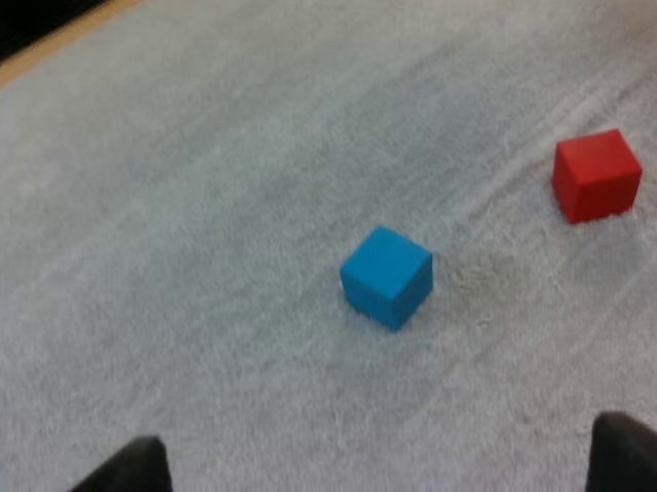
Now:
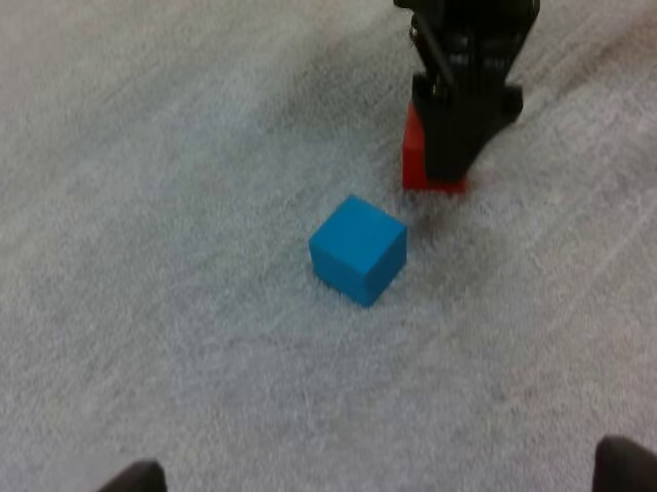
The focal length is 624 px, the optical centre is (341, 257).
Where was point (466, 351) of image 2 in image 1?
[491, 373]
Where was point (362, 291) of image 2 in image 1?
[391, 315]
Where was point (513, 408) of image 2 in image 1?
[536, 429]
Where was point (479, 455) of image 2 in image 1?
[505, 474]
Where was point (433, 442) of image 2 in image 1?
[459, 461]
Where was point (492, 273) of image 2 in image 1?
[515, 299]
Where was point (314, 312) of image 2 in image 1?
[345, 336]
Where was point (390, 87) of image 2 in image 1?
[417, 129]
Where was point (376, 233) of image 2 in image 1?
[402, 259]
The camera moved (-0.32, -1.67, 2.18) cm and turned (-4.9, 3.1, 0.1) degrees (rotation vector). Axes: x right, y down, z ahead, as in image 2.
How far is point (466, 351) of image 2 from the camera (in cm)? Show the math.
Match in image 1: (491, 373)
Lens distortion: small
Without the rotation = (491, 373) rotated by (4.9, -3.1, -0.1) degrees = (454, 317)
Disparity in y = 317 - 351 = -34 px
Pixels from centre = 317 - 257 = 60 px
Depth = (focal length × move down - pixels from centre × move ahead) / disparity = (624 × (-1.67) - 60 × 2.18) / (-34) = (-1042.08 - 130.8) / (-34) = -1172.88 / (-34) = 34.5 cm
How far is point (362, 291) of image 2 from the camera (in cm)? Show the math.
Match in image 1: (391, 315)
Lens distortion: small
Without the rotation = (391, 315) rotated by (4.9, -3.1, -0.1) degrees = (357, 261)
Disparity in y = 261 - 291 = -30 px
Pixels from centre = 261 - 257 = 4 px
Depth = (focal length × move down - pixels from centre × move ahead) / disparity = (624 × (-1.67) - 4 × 2.18) / (-30) = (-1042.08 - 8.72) / (-30) = -1050.8 / (-30) = 35.0 cm
